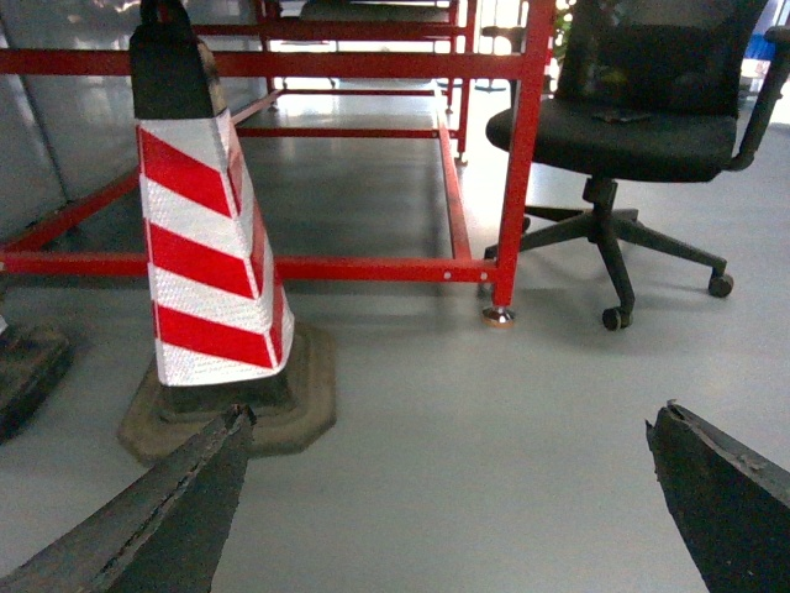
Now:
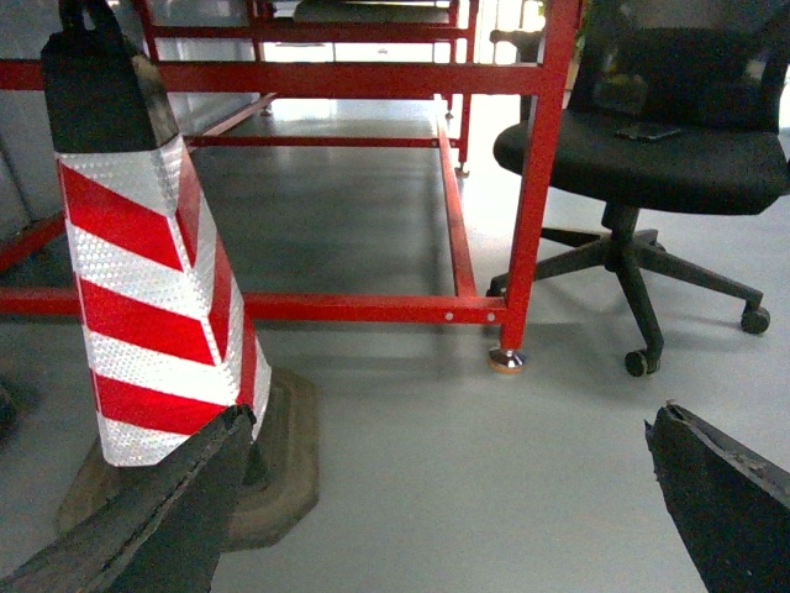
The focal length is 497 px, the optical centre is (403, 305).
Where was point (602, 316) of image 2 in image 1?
[584, 283]
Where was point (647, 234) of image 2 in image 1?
[627, 212]
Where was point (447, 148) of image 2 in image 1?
[446, 139]
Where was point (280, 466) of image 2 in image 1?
[304, 394]
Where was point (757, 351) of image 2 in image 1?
[722, 311]
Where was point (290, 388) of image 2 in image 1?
[309, 336]
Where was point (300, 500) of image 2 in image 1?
[322, 419]
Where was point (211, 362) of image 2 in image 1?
[251, 296]
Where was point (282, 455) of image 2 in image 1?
[304, 386]
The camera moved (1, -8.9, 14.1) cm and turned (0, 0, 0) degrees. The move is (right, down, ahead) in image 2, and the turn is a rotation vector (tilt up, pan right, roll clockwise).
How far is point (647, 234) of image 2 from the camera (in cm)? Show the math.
Same point in image 1: (627, 212)
Lens distortion: small
Corrected for the turn = (627, 212) rotated by (0, 0, 0) degrees = (627, 212)
Parallax in y = 212 - 234 = -22 px
Pixels from centre = 212 - 305 = -93 px
Depth = (focal length * move down - pixels from centre * move ahead) / parallax = (497 * (-8.9) - (-93) * 14.1) / (-22) = (-4423.3 - (-1311.3)) / (-22) = -3112 / (-22) = 141.5 cm
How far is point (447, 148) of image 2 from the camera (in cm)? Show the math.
Same point in image 1: (446, 139)
Lens distortion: small
Corrected for the turn = (446, 139) rotated by (0, 0, 0) degrees = (446, 139)
Parallax in y = 139 - 148 = -9 px, too small to triangulate
Depth by eye ≈ 203.3 cm
